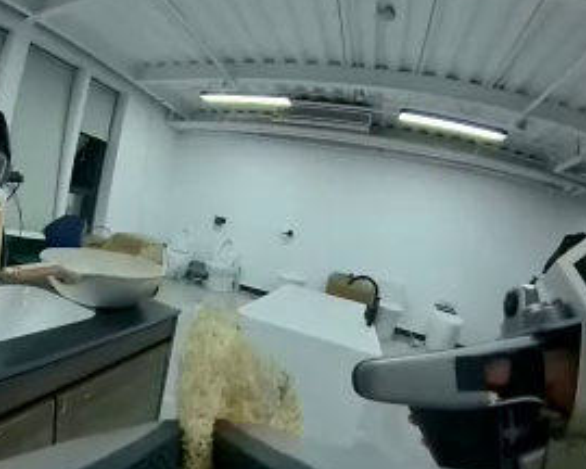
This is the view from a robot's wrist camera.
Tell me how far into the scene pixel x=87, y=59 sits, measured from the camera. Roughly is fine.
3.3 m
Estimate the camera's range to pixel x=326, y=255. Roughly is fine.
4.9 m
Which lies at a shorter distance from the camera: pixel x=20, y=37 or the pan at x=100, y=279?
the pan at x=100, y=279
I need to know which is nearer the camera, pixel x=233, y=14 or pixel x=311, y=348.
pixel x=311, y=348
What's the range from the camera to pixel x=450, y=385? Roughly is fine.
0.2 m
